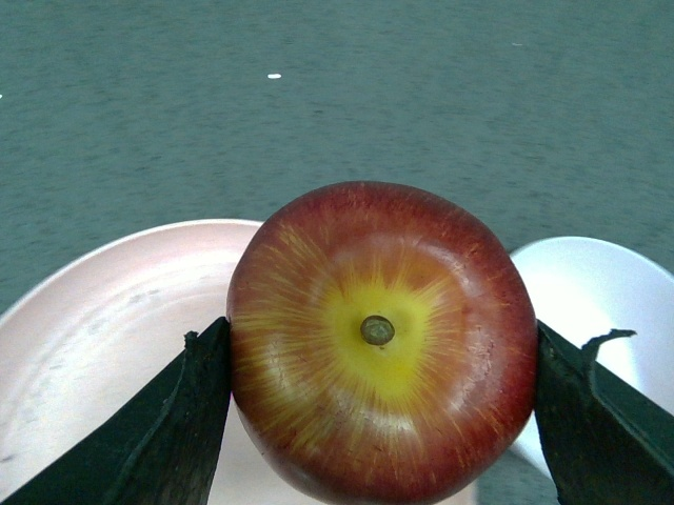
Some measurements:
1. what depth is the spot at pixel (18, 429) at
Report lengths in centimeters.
18.3
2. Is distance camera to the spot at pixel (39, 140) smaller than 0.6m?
yep
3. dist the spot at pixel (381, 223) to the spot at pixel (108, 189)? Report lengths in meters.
0.220
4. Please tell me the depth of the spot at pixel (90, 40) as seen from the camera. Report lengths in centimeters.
30.5
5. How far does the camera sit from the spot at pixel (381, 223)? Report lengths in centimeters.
9.1
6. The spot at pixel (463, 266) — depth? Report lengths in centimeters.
8.8
